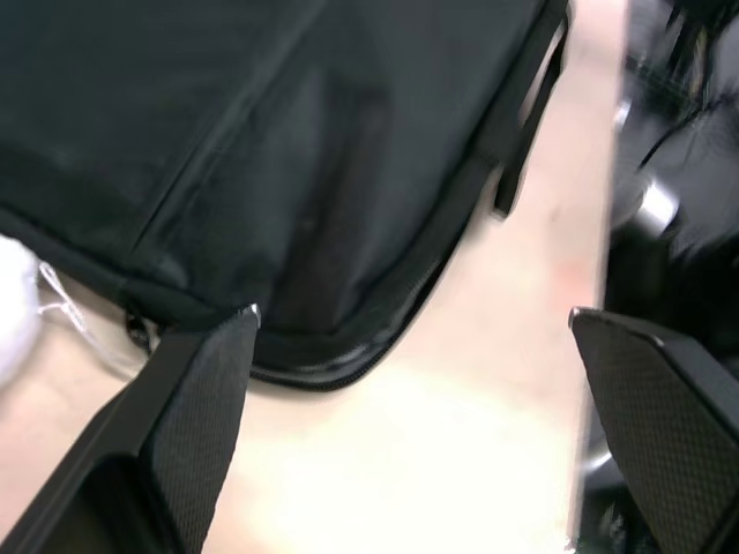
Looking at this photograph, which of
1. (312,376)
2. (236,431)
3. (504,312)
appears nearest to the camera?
(236,431)

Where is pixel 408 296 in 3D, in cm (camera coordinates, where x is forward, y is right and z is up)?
(17.2, 1.4, -0.7)

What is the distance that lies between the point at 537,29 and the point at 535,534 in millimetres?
252

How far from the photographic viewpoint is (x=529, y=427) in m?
0.197

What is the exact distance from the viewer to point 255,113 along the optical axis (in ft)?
0.624

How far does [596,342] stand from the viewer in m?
0.094

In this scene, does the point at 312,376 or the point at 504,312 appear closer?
the point at 312,376

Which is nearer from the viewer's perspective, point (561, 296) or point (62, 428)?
point (62, 428)

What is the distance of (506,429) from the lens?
194mm

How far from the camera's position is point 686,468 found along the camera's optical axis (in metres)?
0.065

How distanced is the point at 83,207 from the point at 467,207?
14.7 centimetres

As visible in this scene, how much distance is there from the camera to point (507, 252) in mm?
238

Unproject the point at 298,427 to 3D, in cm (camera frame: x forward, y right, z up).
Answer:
(17.7, -2.8, -5.9)

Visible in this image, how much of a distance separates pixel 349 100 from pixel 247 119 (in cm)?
4.6

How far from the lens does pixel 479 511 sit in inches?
6.96

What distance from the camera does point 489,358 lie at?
208 mm

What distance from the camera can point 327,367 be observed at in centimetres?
15.8

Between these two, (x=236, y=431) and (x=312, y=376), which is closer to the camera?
(x=236, y=431)

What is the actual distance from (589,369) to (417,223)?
10.2 centimetres

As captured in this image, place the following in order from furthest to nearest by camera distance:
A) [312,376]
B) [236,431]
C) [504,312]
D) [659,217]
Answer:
[659,217] > [504,312] > [312,376] > [236,431]

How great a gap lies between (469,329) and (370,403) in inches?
2.33

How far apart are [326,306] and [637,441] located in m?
0.107

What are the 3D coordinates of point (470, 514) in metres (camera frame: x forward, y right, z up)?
(0.176, 0.039, -0.092)
